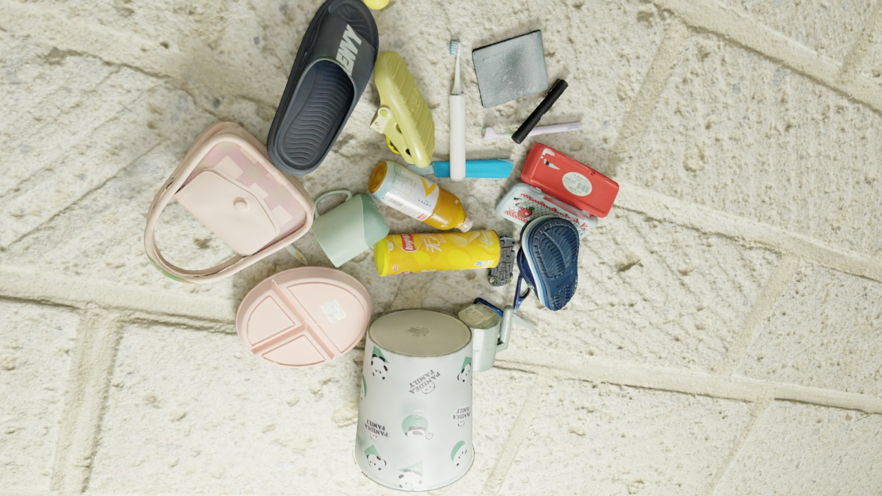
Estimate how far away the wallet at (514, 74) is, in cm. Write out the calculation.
Edges: (477, 80), (544, 59)
Physical size across the view ≈ 11.4 cm
Size in the image = √((544 − 477)² + (80 − 59)²) = 70 px
Focal length ≈ 630 px
Depth = focal length × physical size / size in the image = 630 × 11.4 / 70 = 102.6 cm
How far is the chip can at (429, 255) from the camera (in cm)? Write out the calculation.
Edges: (374, 255), (500, 246)
Physical size across the view ≈ 22.0 cm
Size in the image = √((500 − 374)² + (255 − 246)²) = 126 px
Depth = focal length × physical size / size in the image = 630 × 22.0 / 126 = 110.0 cm
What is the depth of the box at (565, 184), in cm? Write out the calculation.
Edges: (521, 170), (606, 215)
Physical size across the view ≈ 17.4 cm
Size in the image = √((606 − 521)² + (215 − 170)²) = 96 px
Depth = focal length × physical size / size in the image = 630 × 17.4 / 96 = 114.2 cm
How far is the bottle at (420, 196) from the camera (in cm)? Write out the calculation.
Edges: (371, 173), (472, 223)
Physical size across the view ≈ 18.7 cm
Size in the image = √((472 − 371)² + (223 − 173)²) = 113 px
Depth = focal length × physical size / size in the image = 630 × 18.7 / 113 = 104.3 cm
